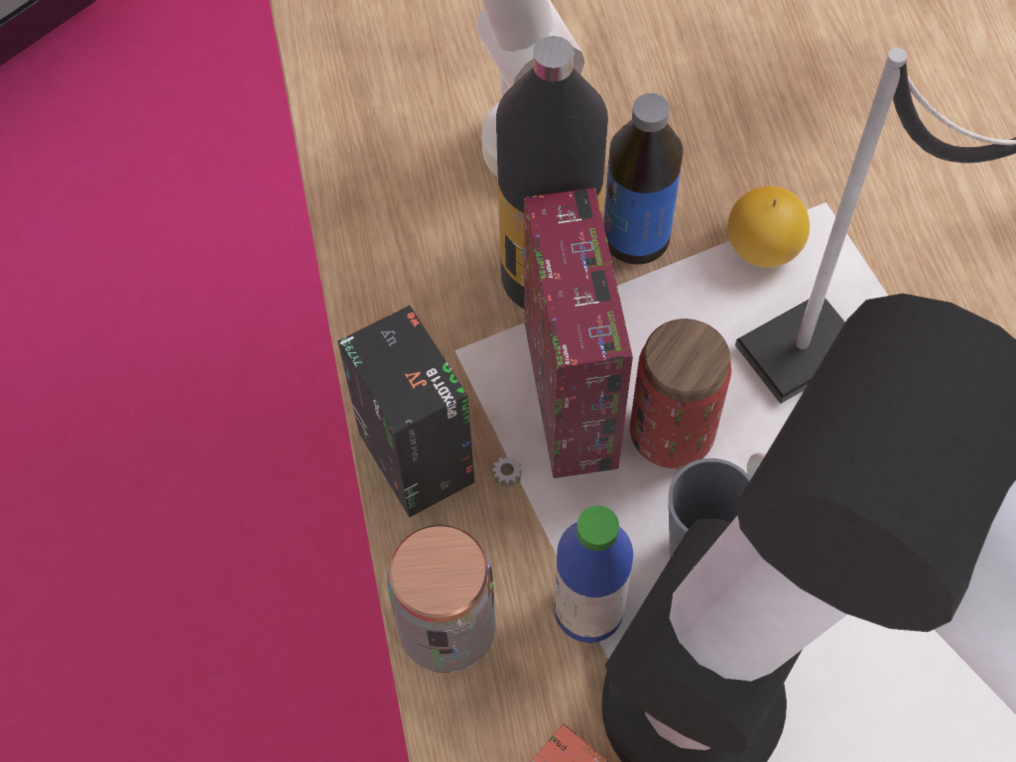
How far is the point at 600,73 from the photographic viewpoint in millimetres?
1495

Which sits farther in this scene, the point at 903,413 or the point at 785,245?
the point at 785,245

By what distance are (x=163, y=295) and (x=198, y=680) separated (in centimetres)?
64.2

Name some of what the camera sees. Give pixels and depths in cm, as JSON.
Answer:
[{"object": "jar", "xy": [443, 598], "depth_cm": 110.3}]

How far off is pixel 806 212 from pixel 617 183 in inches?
7.18

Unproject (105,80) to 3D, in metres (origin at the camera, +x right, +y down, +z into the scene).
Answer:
(-0.699, -0.521, 2.624)

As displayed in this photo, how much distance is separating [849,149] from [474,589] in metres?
0.618

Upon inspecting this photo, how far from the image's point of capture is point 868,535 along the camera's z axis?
0.655 metres

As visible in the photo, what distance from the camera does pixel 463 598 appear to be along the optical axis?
1.103 meters

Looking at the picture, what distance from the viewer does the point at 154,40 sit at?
8.743 ft

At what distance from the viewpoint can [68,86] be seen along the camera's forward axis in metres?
2.619

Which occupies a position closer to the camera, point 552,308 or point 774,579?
point 774,579

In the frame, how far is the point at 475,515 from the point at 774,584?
0.504m

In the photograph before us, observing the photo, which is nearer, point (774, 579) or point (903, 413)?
point (903, 413)

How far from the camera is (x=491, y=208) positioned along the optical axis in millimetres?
1423

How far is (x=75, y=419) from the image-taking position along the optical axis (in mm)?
2321

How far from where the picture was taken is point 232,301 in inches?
95.09

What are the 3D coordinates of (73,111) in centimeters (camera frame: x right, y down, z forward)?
(-74.5, -46.3, 259.4)
